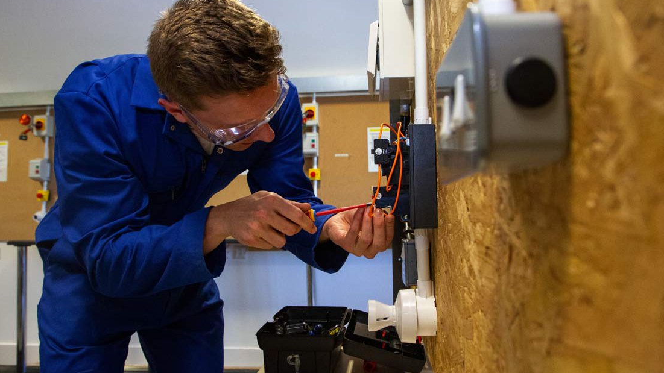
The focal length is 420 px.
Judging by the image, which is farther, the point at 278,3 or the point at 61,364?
the point at 278,3

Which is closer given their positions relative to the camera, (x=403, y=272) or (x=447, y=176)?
(x=447, y=176)

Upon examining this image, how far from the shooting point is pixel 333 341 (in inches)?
40.0

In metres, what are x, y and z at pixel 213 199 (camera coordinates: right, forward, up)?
(-0.82, 2.91, -0.09)

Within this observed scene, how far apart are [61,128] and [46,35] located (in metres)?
2.87

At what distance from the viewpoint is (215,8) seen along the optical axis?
914 mm

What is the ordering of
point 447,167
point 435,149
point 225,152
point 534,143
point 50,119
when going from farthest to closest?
point 50,119 → point 225,152 → point 435,149 → point 447,167 → point 534,143

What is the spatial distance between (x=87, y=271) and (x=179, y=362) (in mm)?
398

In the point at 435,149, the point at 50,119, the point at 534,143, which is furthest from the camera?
the point at 50,119

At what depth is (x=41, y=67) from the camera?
3.21m

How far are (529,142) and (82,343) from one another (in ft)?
3.65

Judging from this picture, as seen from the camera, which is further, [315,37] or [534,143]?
[315,37]

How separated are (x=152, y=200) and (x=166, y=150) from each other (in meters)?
0.18

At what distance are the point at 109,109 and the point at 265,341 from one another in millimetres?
682

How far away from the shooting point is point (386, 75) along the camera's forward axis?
1.17m

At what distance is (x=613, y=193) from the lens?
31 cm

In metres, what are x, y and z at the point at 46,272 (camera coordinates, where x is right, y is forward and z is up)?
(-0.76, 1.12, -0.23)

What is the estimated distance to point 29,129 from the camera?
10.0 ft

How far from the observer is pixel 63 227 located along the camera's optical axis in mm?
978

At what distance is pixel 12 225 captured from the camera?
10.1 ft

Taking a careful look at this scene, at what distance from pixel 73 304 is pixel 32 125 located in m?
2.62

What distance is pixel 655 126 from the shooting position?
10.5 inches

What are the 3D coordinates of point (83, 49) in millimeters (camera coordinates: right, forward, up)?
(-1856, 3182, 1027)
